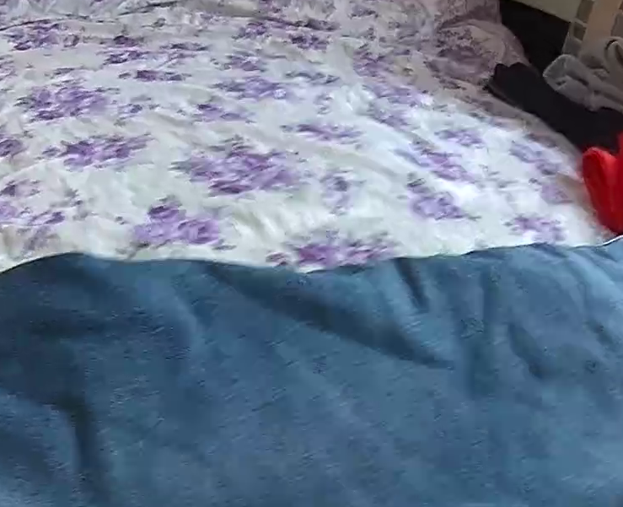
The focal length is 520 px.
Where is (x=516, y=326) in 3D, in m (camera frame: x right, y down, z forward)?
(0.082, 0.027, 0.195)

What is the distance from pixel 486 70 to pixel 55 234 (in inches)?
30.68

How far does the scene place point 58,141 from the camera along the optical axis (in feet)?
0.972

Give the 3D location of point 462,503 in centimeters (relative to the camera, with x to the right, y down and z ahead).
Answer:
(4.3, 6.8, 12.8)

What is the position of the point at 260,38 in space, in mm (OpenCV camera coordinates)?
(-60, -266, 597)

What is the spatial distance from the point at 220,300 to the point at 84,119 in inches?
9.65

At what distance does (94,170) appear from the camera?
27.2 centimetres

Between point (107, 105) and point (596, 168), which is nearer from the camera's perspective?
point (107, 105)

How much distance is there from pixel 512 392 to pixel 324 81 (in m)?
0.407

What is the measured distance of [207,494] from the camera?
11.3 cm

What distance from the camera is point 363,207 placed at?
28.8 cm

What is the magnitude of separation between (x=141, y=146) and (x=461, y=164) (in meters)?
0.243

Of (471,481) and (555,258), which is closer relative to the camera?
(471,481)

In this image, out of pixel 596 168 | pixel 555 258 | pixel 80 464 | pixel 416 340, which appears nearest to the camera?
pixel 80 464

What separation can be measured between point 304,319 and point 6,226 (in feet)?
0.501

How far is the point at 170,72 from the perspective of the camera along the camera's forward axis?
0.440 meters

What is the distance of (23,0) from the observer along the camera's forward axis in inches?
22.66

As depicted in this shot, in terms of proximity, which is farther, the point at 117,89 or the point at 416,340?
the point at 117,89

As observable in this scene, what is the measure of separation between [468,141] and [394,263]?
304mm

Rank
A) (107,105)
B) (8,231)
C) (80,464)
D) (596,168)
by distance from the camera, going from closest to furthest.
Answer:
(80,464) → (8,231) → (107,105) → (596,168)

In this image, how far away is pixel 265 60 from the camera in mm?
526

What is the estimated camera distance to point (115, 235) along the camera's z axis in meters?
0.221

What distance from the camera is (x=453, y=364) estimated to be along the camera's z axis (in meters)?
0.171
